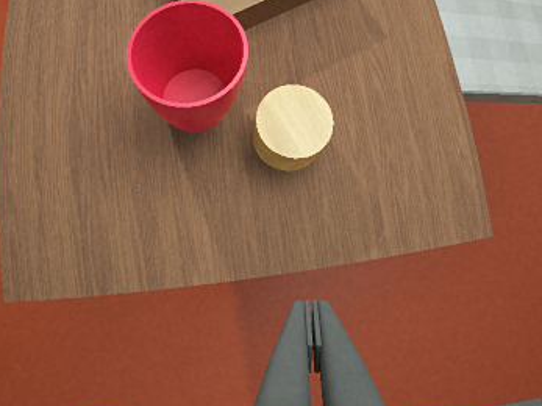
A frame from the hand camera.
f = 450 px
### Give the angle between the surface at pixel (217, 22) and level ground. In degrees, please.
87

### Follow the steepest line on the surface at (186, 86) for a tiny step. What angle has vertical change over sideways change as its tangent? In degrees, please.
0

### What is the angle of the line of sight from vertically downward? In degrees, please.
10

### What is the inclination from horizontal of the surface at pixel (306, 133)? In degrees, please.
0

